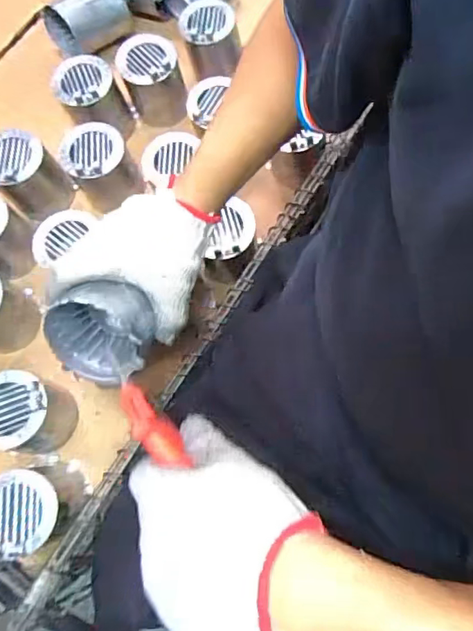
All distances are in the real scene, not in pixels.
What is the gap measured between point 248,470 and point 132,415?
93 millimetres

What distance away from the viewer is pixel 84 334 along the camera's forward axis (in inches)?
20.86

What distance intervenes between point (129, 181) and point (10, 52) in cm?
38.1

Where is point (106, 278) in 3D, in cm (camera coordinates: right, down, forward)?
(-11.7, -3.6, 49.5)

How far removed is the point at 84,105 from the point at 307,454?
0.59 m

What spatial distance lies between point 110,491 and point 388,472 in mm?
367

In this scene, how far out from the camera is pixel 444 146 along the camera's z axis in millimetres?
223

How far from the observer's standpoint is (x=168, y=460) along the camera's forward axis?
0.37 metres

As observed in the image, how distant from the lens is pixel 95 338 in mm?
533

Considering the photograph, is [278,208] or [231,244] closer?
[231,244]

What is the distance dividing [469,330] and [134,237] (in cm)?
33.2

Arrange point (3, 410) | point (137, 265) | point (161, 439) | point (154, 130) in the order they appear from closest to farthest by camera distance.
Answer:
point (161, 439) < point (137, 265) < point (3, 410) < point (154, 130)

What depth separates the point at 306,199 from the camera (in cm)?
69.3

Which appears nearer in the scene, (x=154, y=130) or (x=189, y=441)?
(x=189, y=441)

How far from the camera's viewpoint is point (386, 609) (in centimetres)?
27.9

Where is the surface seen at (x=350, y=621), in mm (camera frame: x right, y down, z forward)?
(60, 155, 282)

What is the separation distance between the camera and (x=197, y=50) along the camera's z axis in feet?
2.56

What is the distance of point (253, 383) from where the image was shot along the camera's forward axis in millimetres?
503

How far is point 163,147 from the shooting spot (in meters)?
0.71

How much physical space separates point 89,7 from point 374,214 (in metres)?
0.74

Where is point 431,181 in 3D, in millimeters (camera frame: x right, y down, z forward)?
(93, -64, 238)

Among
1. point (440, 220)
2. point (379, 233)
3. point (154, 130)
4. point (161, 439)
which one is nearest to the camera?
point (440, 220)

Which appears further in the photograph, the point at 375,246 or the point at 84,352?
the point at 84,352
